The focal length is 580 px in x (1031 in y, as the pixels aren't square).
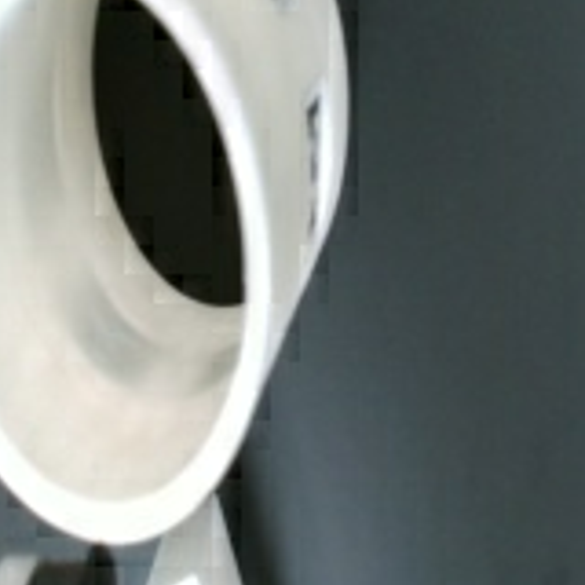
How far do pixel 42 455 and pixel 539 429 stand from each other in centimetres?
16.6

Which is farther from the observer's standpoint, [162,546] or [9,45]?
[162,546]

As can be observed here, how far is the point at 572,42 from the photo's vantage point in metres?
0.18

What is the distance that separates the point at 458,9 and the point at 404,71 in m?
0.02

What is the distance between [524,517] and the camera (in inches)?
8.36

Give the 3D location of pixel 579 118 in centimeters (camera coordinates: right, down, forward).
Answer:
(9.5, -3.2, 18.5)

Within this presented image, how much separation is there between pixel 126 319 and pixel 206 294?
4.5cm

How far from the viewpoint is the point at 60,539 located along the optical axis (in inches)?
8.69

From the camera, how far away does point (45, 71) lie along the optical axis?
0.15 meters

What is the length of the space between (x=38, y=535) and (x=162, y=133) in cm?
10.5

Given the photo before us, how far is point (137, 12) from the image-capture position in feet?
0.63

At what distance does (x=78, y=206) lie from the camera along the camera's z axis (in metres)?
0.17

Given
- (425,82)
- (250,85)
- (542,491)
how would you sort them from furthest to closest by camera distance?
1. (542,491)
2. (425,82)
3. (250,85)

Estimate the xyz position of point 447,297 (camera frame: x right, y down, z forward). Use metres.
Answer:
(0.055, 0.001, 0.200)

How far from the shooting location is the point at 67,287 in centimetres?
14.8

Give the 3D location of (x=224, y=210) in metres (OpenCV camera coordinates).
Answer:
(-0.023, -0.016, 0.202)

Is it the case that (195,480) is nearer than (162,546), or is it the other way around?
(195,480)

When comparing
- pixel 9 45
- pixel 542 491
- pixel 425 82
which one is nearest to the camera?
pixel 9 45

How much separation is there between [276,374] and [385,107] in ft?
0.22

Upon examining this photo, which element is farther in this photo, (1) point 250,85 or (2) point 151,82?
(2) point 151,82

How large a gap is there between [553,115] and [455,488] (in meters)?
0.08

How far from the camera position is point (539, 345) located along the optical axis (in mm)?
200

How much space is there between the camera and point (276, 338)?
113mm
